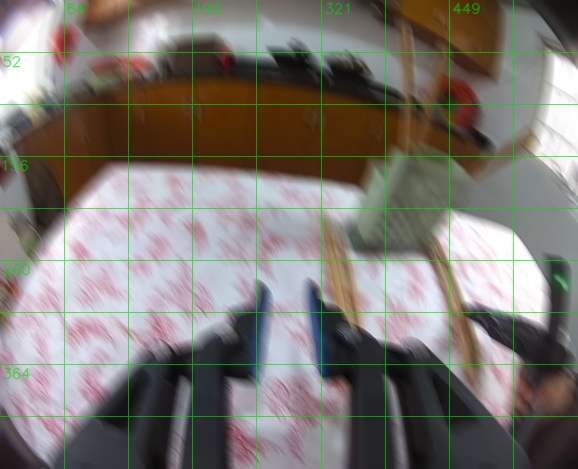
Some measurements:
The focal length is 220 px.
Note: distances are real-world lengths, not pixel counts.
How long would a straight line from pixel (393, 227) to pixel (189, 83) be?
136.8 cm.

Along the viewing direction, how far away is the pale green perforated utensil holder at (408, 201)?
22.3 cm.

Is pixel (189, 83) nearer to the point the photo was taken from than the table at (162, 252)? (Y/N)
N.

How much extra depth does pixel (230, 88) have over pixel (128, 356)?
92.9 cm.

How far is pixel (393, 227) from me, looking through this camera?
25.2 cm.

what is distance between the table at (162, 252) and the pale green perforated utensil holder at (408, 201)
28.4 cm.

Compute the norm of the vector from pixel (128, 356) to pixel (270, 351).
13.0 cm.

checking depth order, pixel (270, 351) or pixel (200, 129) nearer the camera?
Pixel (270, 351).

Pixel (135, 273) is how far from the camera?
19.7 cm.

